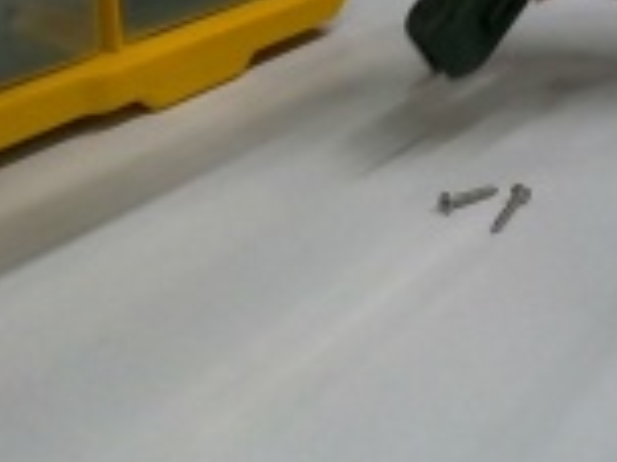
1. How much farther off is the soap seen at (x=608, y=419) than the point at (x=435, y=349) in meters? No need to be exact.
not in view
2. screws visible? (yes/no)
yes
3. distance the point at (x=55, y=414) and the point at (x=91, y=398)
I need it in meters. No need to be exact.
0.01 m
4. How far from the camera would you say the point at (x=418, y=308) is in meters? No need to be exact.
0.25 m
